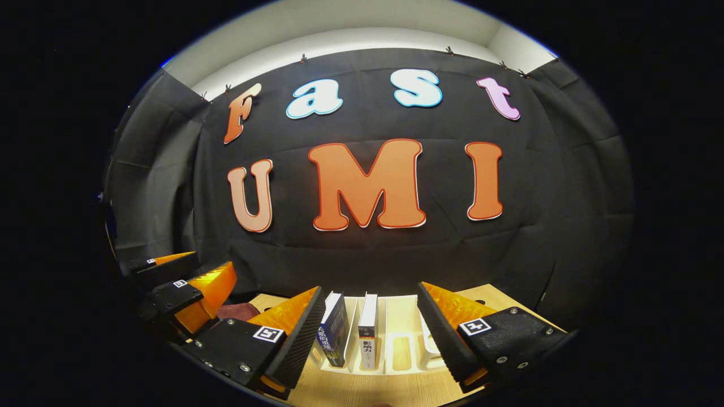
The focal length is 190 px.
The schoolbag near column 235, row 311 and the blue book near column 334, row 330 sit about 389 mm from each other.
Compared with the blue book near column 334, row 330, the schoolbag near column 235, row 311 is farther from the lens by 103 mm.
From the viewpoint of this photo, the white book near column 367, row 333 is 247 mm away.
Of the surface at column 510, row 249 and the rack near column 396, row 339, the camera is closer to the rack near column 396, row 339.
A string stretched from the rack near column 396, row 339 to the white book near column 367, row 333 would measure 276 mm.
